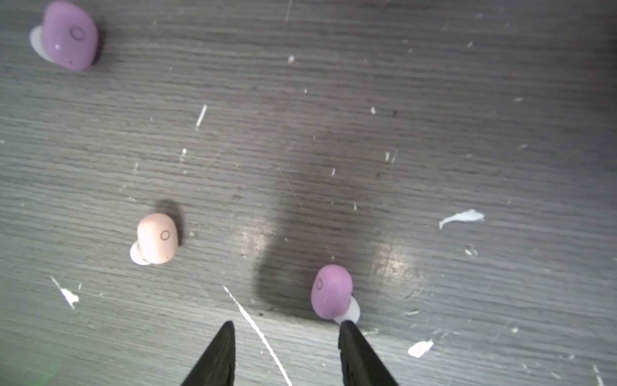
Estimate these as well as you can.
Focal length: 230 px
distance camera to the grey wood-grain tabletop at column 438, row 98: 89 millimeters
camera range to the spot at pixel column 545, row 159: 91 millimeters
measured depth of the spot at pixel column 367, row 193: 97 millimeters
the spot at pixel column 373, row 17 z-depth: 85 millimeters
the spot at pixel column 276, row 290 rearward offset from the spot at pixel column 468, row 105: 21 millimeters
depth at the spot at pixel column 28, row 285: 121 millimeters
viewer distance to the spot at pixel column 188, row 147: 98 millimeters
